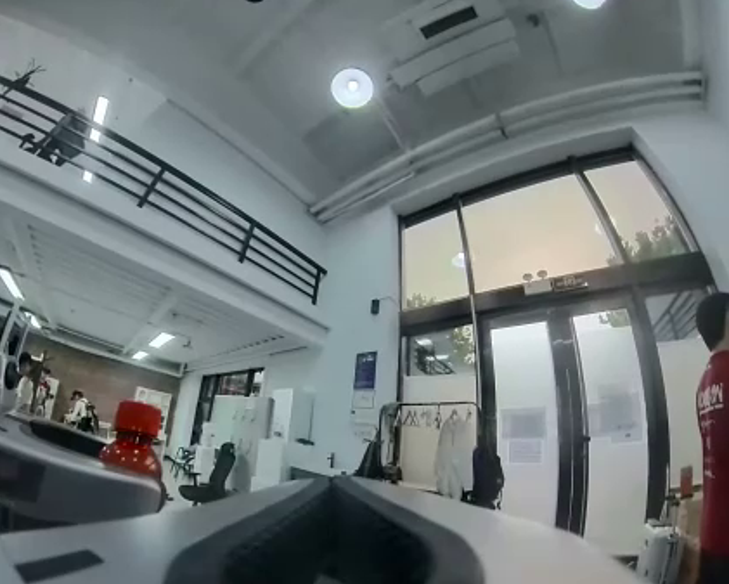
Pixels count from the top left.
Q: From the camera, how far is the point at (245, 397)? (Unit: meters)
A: 3.43 meters
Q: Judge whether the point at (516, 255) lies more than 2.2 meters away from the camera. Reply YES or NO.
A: YES
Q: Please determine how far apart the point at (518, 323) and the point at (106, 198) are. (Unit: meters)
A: 4.24 meters
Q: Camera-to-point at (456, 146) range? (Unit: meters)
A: 3.45 meters
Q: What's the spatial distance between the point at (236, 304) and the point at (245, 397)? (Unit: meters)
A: 1.67 meters
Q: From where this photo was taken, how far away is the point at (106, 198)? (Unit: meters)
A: 1.81 meters
